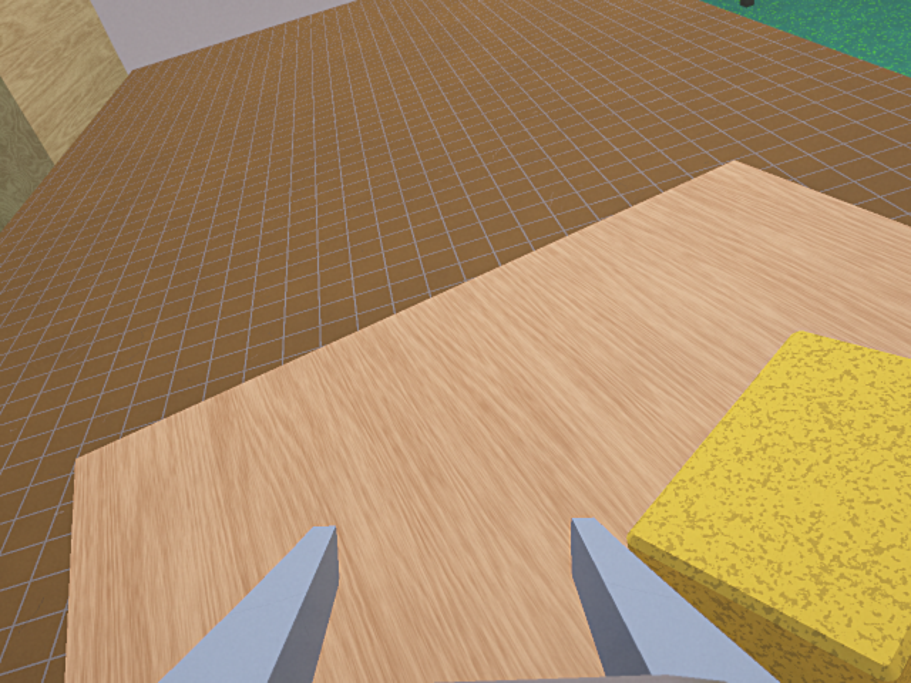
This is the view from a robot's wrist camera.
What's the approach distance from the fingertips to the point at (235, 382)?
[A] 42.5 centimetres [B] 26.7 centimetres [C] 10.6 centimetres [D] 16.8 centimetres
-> D
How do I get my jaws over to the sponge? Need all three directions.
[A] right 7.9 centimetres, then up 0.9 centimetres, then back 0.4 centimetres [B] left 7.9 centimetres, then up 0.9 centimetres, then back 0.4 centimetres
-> A
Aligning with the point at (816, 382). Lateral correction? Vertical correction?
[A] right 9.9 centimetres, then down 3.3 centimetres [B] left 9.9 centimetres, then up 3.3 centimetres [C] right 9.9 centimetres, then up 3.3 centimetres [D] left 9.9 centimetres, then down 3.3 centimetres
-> C
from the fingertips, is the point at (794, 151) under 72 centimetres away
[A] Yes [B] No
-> A
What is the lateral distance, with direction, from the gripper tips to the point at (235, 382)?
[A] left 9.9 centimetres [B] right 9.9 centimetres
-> A
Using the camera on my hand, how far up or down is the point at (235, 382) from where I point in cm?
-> Up 0.6 centimetres.
